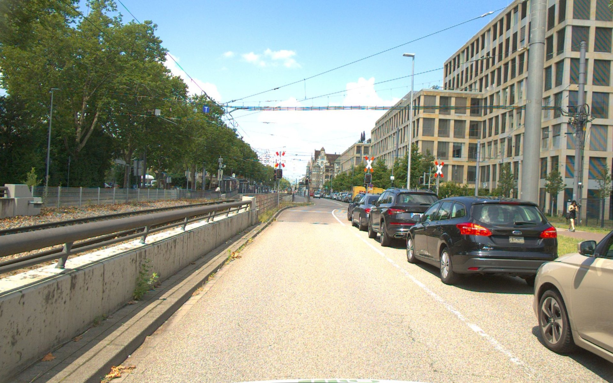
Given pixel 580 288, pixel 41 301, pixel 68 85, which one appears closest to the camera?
pixel 41 301

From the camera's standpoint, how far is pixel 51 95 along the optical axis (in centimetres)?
4566

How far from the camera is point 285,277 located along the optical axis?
8.73m

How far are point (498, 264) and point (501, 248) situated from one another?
262 mm

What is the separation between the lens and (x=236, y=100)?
97.1 feet

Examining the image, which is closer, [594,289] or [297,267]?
[594,289]

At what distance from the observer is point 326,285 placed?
8231 millimetres

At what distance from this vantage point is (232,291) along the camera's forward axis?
758cm

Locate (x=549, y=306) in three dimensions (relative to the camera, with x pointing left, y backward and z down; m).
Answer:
(-2.47, -5.35, 1.17)

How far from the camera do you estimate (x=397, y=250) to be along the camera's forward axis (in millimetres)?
13840

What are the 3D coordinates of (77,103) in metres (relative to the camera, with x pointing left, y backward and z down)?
(23.20, -51.05, -7.98)

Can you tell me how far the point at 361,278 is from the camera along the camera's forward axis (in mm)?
9058

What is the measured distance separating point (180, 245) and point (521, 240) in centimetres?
547

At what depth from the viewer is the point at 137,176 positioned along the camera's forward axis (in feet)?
232

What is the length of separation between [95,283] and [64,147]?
49.3 m

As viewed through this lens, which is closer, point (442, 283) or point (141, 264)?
point (141, 264)

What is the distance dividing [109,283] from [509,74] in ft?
268

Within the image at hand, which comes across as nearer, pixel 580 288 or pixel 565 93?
pixel 580 288

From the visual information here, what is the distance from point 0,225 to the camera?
58.3 ft

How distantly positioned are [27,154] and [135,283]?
38493 millimetres

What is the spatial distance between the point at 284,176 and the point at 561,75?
39.3 metres

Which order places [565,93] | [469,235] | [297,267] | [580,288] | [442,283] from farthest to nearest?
1. [565,93]
2. [297,267]
3. [442,283]
4. [469,235]
5. [580,288]

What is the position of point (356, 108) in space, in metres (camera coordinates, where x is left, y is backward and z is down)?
(-2.87, -32.72, -4.85)
